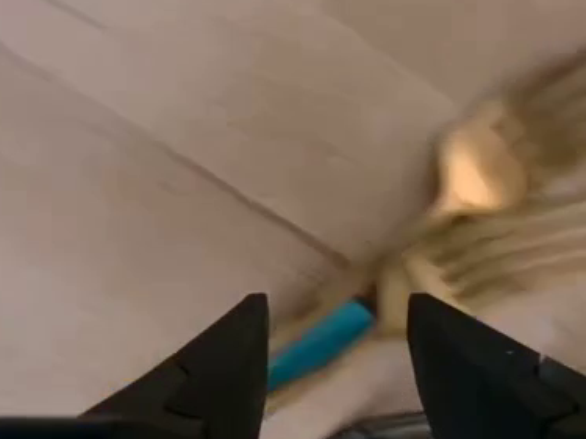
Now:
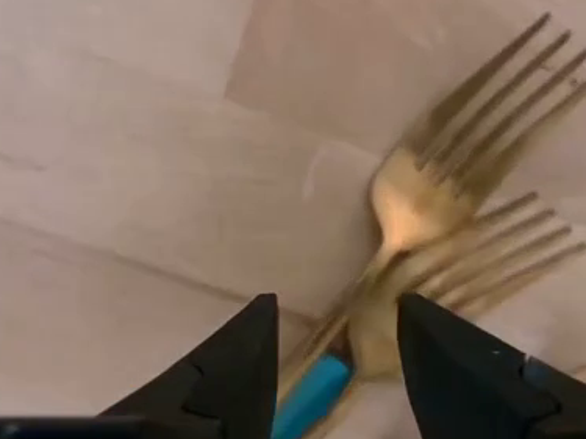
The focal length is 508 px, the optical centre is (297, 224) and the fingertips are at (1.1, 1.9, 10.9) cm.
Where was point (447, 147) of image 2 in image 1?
[534, 117]
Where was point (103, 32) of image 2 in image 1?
out of view
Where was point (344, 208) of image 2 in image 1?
[409, 154]
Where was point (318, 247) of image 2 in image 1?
[370, 187]
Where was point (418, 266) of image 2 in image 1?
[466, 231]
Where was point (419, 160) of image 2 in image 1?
[500, 122]
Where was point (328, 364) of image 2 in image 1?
[348, 308]
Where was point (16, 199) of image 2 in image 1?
[64, 56]
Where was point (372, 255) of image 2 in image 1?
[424, 211]
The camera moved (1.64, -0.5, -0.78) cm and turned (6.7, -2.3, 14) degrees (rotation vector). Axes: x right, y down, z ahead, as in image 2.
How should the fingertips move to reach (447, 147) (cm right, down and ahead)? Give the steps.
In image 1: (534, 117)
Lens distortion: small
Corrected for the turn = (534, 117) rotated by (-6.7, 2.3, -14) degrees = (527, 120)
Parallax in x = 527 − 447 = 80 px
Pixels from centre = 527 − 297 = 230 px
Depth = (focal length × move right − pixels from centre × move ahead) ÷ parallax = (508 × 1.64 − 230 × (-0.78)) ÷ 80 = (833.12 − (-179.4)) ÷ 80 = 1012.52 ÷ 80 = 12.7 cm
Right of the camera = (x − centre x) × depth ÷ focal length = (447 − 297) × 12.7 ÷ 508 = 3.8 cm
Down from the camera = (y − centre y) × depth ÷ focal length = (147 − 224) × 12.7 ÷ 508 = -1.9 cm
Offset = (right, down, depth) − fingertips = (3.8, -1.9, 12.7) − (1.1, 1.9, 10.9) = (2.7, -3.8, 1.8) cm
Would the fingertips close on that exact spot? no
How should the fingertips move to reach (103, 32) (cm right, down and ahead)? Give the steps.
In image 1: out of view, so can't triangulate
Depth by eye ≈ 12.1 cm
Right of the camera = (x − centre x) × depth ÷ focal length = (103 − 297) × 12.1 ÷ 508 = -4.6 cm
Down from the camera = (y − centre y) × depth ÷ focal length = (32 − 224) × 12.1 ÷ 508 = -4.6 cm
Offset = (right, down, depth) − fingertips = (-4.6, -4.6, 12.1) − (1.1, 1.9, 10.9) = (-5.7, -6.5, 1.2) cm
Would the fingertips close on that exact spot? no
